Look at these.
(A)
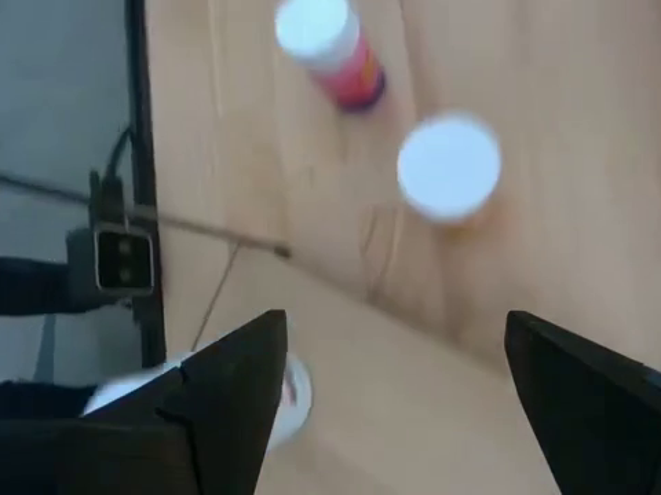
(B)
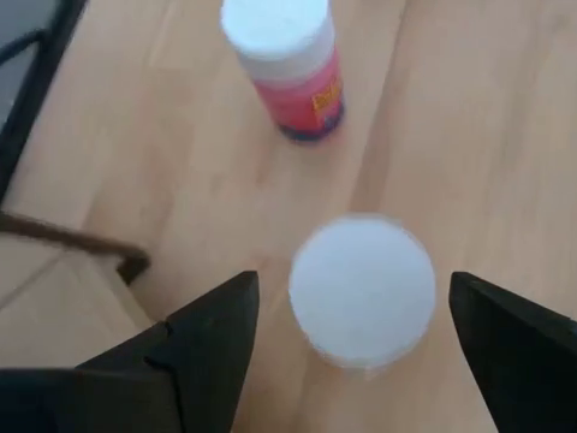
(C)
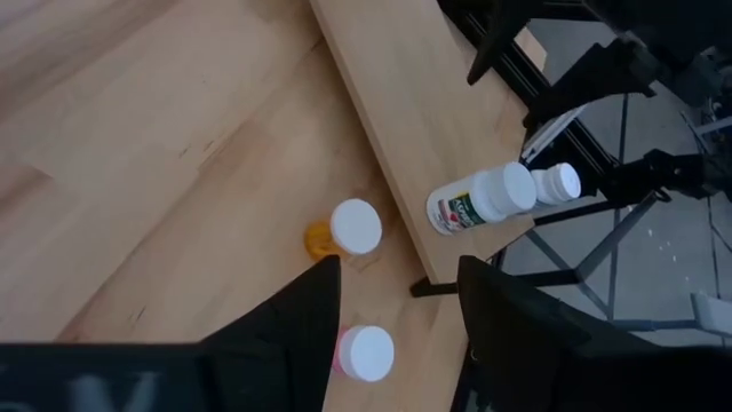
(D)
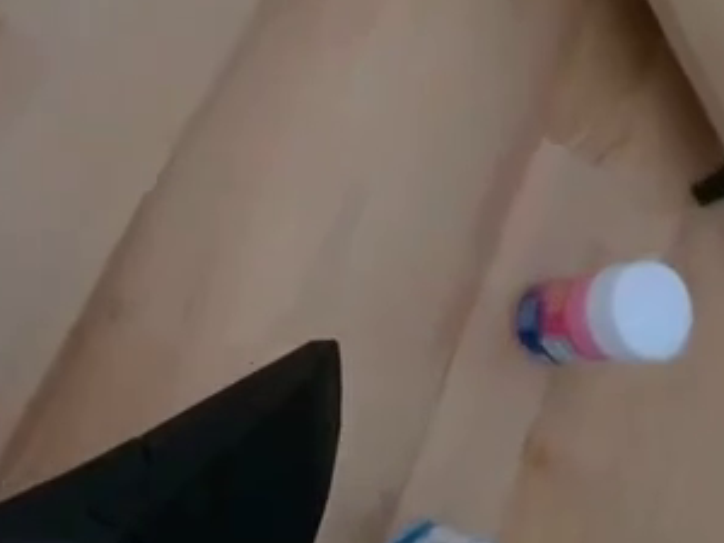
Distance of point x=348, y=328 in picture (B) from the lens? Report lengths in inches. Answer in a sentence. The distance between the lens and point x=348, y=328 in picture (B) is 4.5 in.
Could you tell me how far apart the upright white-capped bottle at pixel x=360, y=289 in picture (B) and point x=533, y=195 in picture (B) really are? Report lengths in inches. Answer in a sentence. The upright white-capped bottle at pixel x=360, y=289 in picture (B) and point x=533, y=195 in picture (B) are 4.4 in apart.
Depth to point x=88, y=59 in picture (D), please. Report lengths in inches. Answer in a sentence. Point x=88, y=59 in picture (D) has a depth from the camera of 12.1 in.
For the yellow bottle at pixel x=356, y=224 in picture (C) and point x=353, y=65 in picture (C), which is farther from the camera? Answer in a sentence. Comparing point x=353, y=65 in picture (C) and the yellow bottle at pixel x=356, y=224 in picture (C), the more distant object is point x=353, y=65 in picture (C).
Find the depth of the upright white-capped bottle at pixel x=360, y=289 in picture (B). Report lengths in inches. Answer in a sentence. The distance from the camera to the upright white-capped bottle at pixel x=360, y=289 in picture (B) comes out to 4.6 in.
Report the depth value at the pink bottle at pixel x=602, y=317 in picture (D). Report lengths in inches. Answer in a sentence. The pink bottle at pixel x=602, y=317 in picture (D) is at a depth of 11.3 in.
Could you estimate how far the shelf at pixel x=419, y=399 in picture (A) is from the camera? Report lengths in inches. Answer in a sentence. The camera sees the shelf at pixel x=419, y=399 in picture (A) at a depth of 8.1 in.
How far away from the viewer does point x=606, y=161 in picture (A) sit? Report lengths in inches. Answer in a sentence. The image puts point x=606, y=161 in picture (A) at a depth of 9.0 in.
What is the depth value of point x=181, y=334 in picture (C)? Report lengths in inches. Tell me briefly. Point x=181, y=334 in picture (C) sits 10.7 in from the camera.
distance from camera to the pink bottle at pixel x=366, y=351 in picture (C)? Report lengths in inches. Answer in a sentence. The image puts the pink bottle at pixel x=366, y=351 in picture (C) at a depth of 10.5 in.
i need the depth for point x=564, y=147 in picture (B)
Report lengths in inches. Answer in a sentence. In camera coordinates, point x=564, y=147 in picture (B) has a depth of 6.9 in.
